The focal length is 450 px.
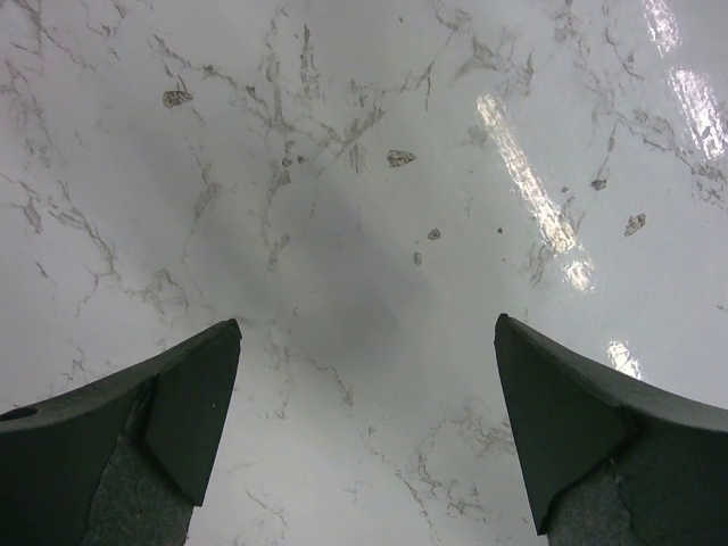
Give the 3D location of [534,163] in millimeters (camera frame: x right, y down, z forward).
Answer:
(65, -44, 177)

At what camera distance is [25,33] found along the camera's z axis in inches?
6.02

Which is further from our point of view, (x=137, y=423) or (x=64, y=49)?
(x=64, y=49)

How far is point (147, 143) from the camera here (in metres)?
0.165

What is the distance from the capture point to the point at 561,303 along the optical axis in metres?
0.195

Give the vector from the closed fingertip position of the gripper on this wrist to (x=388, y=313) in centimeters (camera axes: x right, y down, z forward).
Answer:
(0.9, -0.2, 4.1)

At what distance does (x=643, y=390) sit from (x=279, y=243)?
0.134 m

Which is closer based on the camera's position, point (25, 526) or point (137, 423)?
point (25, 526)

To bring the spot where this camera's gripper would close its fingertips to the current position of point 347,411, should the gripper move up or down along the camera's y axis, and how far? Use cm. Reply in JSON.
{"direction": "down", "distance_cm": 4.4}

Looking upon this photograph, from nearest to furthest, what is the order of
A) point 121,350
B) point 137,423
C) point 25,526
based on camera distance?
point 25,526, point 137,423, point 121,350

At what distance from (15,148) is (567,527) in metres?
0.212

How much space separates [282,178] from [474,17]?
0.092 meters

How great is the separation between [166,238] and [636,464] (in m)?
0.168

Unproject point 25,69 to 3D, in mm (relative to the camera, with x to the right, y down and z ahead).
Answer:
(-122, -72, 156)

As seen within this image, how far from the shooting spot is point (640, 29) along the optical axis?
0.545 feet

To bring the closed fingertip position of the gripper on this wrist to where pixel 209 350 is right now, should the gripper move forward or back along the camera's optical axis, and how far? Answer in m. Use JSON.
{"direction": "back", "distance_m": 0.027}

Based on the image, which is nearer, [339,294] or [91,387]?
[91,387]

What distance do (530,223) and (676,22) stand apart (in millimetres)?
90

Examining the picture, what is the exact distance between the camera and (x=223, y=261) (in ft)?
0.589

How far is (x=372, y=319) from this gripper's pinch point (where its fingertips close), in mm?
42

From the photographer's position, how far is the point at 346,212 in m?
0.178

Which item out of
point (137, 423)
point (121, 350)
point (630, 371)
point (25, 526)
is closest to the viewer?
point (25, 526)

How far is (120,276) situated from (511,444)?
0.191 meters

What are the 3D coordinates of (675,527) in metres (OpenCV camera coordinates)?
(0.045, 0.037, 0.065)

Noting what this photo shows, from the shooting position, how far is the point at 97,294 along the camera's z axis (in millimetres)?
180

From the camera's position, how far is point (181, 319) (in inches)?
7.29

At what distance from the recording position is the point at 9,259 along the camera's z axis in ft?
0.569
